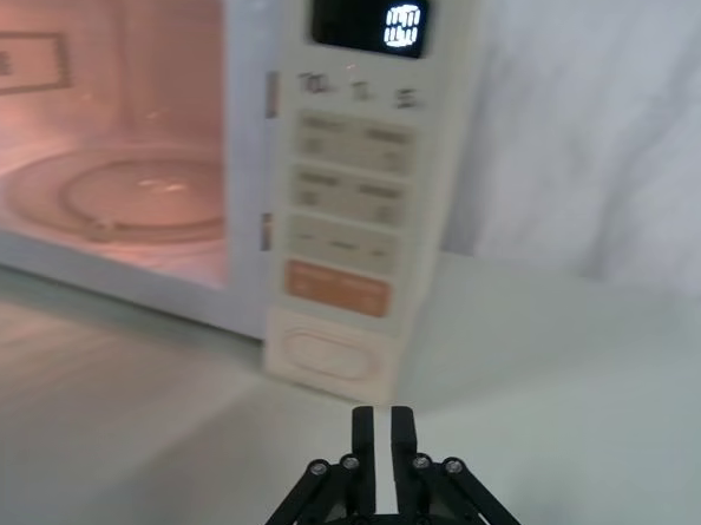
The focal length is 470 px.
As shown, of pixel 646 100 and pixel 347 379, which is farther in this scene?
pixel 646 100

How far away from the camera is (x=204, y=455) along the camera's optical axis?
0.848ft

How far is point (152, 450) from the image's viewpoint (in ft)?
0.847

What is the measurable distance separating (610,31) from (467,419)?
42.3cm

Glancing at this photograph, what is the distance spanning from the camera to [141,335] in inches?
13.36

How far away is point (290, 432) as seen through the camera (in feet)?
0.919

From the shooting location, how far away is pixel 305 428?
28.4 centimetres

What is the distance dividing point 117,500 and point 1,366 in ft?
0.461

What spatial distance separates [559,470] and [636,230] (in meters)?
0.376

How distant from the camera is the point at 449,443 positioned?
28.6cm

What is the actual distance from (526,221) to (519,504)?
1.243 feet

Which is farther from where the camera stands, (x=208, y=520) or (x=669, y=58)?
(x=669, y=58)

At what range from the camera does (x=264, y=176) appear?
0.801 feet

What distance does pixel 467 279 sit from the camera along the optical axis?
48.4 centimetres

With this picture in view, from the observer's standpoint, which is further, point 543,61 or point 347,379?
point 543,61

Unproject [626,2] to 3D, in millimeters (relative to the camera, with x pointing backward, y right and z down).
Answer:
(-456, 277, -261)

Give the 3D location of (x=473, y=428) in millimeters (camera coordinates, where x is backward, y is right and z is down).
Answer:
(-298, 80, 108)

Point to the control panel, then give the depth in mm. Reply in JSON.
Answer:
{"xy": [329, 355], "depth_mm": 272}
